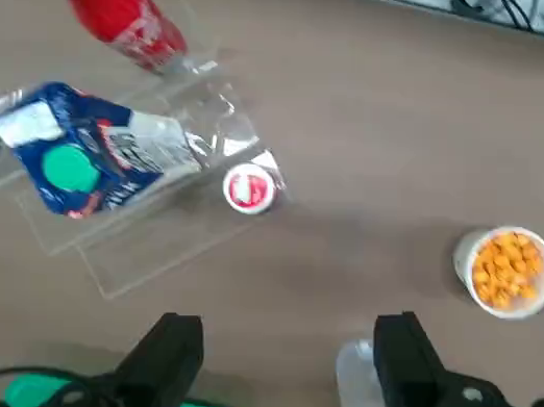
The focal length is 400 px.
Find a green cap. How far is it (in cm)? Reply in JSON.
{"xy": [69, 171], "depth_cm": 28.1}
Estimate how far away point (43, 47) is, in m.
0.547
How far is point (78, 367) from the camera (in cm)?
57.1
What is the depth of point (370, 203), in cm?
57.2
